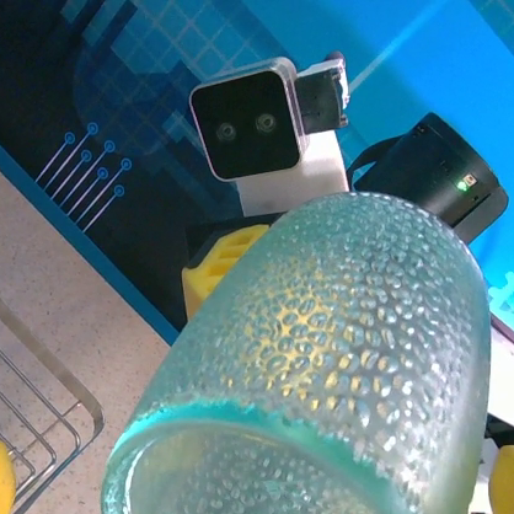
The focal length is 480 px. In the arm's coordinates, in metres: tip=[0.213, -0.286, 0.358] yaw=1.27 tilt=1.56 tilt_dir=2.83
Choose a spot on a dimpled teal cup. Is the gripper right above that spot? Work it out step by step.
Dimpled teal cup: at (298, 449)
Where the gripper would land: (248, 470)
Error right in the image ~ -0.014 m (measured in the arm's xy plane; from this camera angle, the point appears right of the landing spot)
Error up in the image ~ -0.021 m (measured in the arm's xy plane; from this camera angle, the point appears above the landing spot)
Image right, in the arm's axes = (cos(yaw), sin(yaw)) = (cos(1.27), sin(1.27)) = (0.296, 0.955)
Image up, in the arm's axes = (-sin(yaw), cos(yaw)) = (-0.955, 0.296)
Move = error right * image right + error up * image up = -0.014 * (0.296, 0.955) + (-0.021) * (-0.955, 0.296) = (0.016, -0.020) m
Goal = tip + move = (0.213, -0.286) + (0.016, -0.020) = (0.229, -0.306) m
Length of the move = sqrt(0.016**2 + (-0.020)**2) = 0.026 m
Lined up (within 0.02 m)? 0.026 >= 0.02, so no
